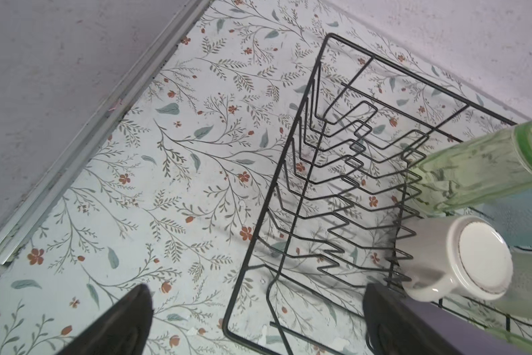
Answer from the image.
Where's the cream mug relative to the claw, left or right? right
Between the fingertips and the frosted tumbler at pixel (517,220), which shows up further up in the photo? the frosted tumbler at pixel (517,220)
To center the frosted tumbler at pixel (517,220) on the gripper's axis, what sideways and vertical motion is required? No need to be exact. right: 0.37 m; down: 0.12 m
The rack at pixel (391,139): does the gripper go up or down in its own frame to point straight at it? down
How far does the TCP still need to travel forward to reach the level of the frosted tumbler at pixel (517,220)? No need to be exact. about 0.19 m
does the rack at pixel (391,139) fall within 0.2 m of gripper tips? no
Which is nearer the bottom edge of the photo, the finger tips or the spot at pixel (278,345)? the spot at pixel (278,345)
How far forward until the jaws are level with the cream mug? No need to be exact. about 0.11 m
